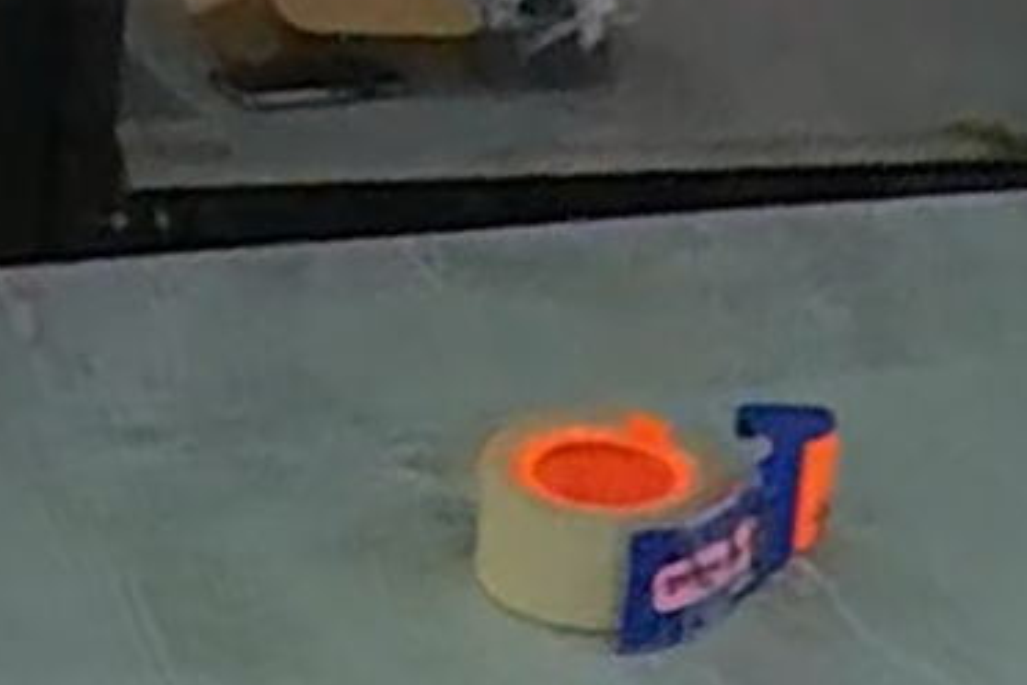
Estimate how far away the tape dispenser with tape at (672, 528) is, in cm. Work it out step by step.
Edges: (474, 539), (829, 514)
Real size ~ 15.0 cm
Size in the image = sqrt((829 - 474)**2 + (539 - 514)**2) = 356 px
Focal length ~ 1870 px
Depth = focal length * real size / size in the image = 1870 * 15.0 / 356 = 78.8 cm
